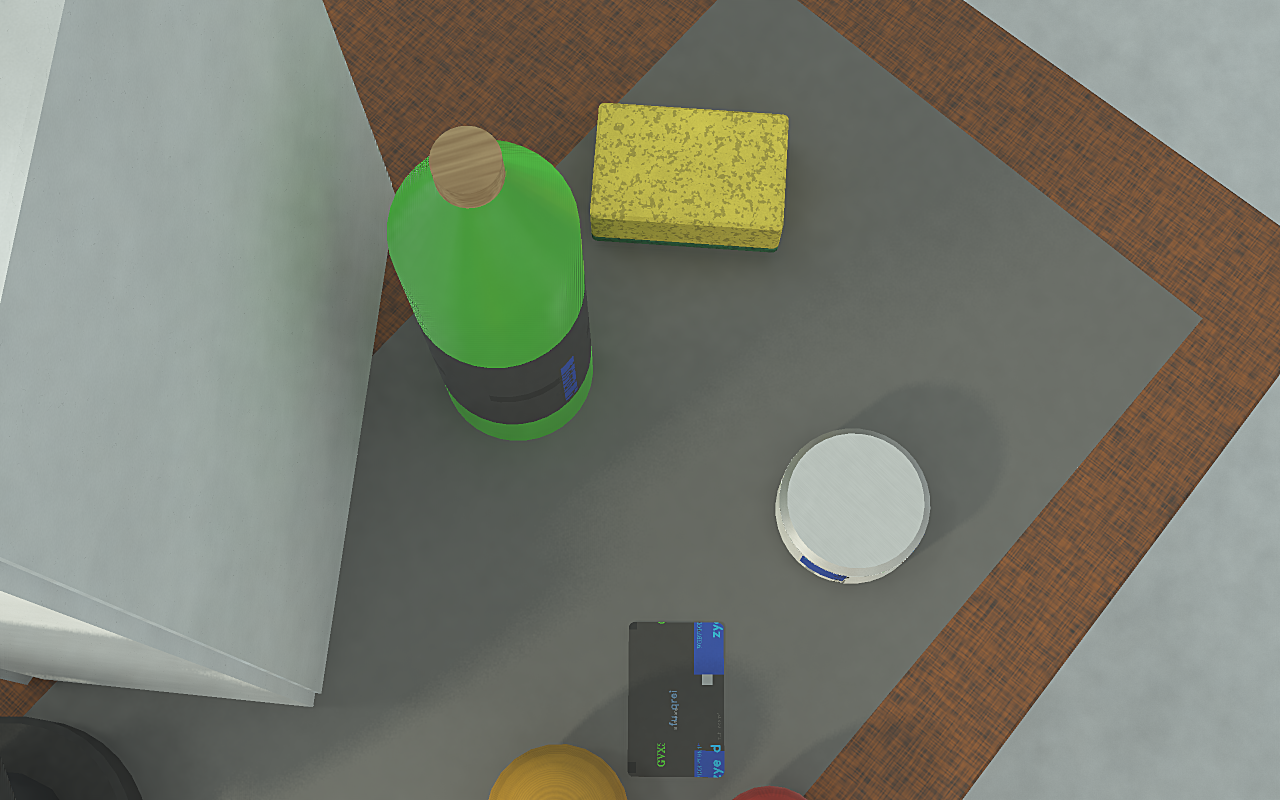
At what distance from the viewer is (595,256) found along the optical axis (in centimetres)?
97.7

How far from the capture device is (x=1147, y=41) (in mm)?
1712

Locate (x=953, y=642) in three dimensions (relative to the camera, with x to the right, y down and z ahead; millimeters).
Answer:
(179, 138, 919)

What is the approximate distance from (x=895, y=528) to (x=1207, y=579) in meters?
0.79

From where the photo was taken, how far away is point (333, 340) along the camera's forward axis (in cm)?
85.1

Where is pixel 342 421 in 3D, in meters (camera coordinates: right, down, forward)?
(-0.165, 0.012, 0.894)

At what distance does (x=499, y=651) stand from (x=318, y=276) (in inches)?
9.74

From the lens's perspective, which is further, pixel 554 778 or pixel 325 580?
pixel 325 580

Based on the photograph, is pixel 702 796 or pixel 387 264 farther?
pixel 387 264

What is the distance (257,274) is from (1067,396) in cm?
49.8

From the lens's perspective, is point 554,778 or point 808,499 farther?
point 808,499

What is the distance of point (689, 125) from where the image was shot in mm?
956

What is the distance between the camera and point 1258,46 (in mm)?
1710

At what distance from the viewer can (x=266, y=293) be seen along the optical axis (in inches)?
27.83

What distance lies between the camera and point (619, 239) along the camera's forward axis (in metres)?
0.97

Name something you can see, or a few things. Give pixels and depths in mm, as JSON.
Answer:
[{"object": "bottle", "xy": [496, 281], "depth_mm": 707}, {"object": "sponge", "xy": [689, 177], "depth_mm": 947}]

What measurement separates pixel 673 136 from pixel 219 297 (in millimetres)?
385

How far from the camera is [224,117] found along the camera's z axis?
0.62 m
